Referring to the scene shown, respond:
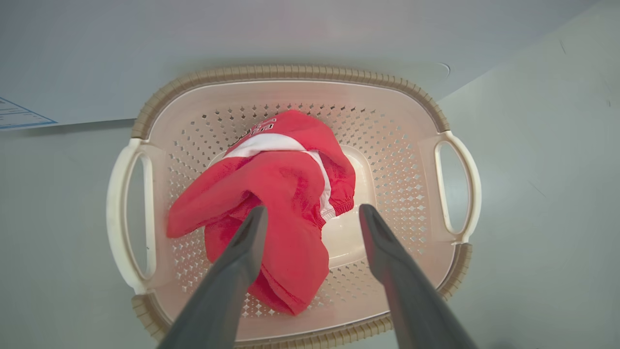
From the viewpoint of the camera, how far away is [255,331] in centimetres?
18.3

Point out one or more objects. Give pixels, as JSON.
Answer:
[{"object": "shirt", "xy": [286, 194]}]

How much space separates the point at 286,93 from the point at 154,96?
10.3 centimetres

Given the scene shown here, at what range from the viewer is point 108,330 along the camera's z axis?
0.233 metres

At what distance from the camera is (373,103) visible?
0.230 meters

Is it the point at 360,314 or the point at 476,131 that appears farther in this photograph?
the point at 476,131

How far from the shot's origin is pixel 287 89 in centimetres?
20.7

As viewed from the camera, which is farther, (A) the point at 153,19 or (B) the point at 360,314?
(B) the point at 360,314

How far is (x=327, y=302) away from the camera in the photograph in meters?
0.221

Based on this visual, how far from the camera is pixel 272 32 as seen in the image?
161 millimetres

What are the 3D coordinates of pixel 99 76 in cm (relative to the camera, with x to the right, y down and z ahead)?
(-15.5, -6.8, 16.4)

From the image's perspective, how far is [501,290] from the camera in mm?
379

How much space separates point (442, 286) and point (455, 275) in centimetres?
1.4

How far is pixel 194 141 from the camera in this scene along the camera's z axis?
0.216 meters

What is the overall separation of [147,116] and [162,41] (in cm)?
5.1

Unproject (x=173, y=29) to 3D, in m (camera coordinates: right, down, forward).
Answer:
(-0.084, -0.086, 0.139)

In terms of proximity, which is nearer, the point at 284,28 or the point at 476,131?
the point at 284,28

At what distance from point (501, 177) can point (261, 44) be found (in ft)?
1.560
